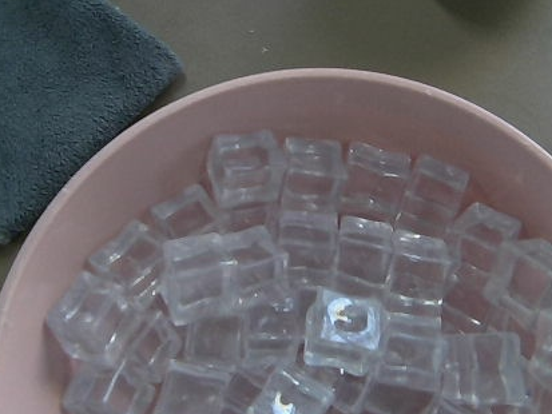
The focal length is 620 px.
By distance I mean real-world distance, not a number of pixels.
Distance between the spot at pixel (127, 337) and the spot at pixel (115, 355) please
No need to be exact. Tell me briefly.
approx 7 mm
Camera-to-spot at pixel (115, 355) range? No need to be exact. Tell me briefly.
Roughly 219 mm from the viewpoint.
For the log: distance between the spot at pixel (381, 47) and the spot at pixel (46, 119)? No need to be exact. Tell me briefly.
I get 170 mm.
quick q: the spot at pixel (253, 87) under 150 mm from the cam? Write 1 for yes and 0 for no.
0
